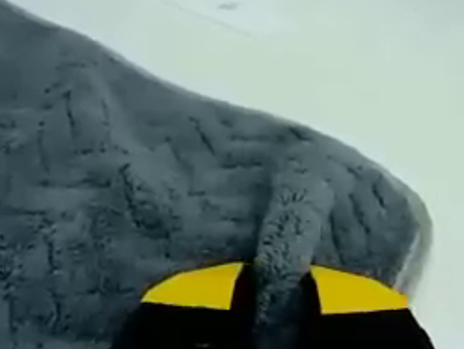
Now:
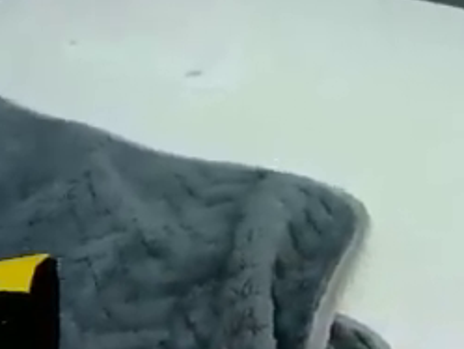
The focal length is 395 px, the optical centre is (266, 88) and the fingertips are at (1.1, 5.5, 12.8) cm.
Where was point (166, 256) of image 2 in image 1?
[162, 233]
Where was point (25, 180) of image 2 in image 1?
out of view
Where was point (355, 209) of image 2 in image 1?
[414, 208]
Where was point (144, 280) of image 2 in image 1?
[125, 267]
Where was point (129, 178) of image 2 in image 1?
[127, 110]
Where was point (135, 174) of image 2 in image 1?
[135, 106]
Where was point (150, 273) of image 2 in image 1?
[135, 257]
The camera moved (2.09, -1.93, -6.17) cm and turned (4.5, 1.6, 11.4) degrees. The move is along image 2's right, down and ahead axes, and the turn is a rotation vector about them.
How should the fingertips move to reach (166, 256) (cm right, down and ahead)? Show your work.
Match in image 1: (162, 233)
Lens distortion: too large to triangulate
Estimated depth ≈ 18.6 cm
Right of the camera ≈ -5.1 cm
Down from the camera ≈ 8.7 cm
From the fingertips = (right, down, depth) - fingertips = (-5.1, 8.7, 18.6) - (1.1, 5.5, 12.8) = (-6.2, 3.2, 5.8) cm
Between the fingers? no
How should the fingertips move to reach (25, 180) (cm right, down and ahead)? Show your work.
Match in image 1: out of view, so can't triangulate
Estimated depth ≈ 22.7 cm
Right of the camera ≈ -16.4 cm
Down from the camera ≈ 6.2 cm
From the fingertips = (right, down, depth) - fingertips = (-16.4, 6.2, 22.7) - (1.1, 5.5, 12.8) = (-17.5, 0.7, 9.9) cm
Between the fingers? no
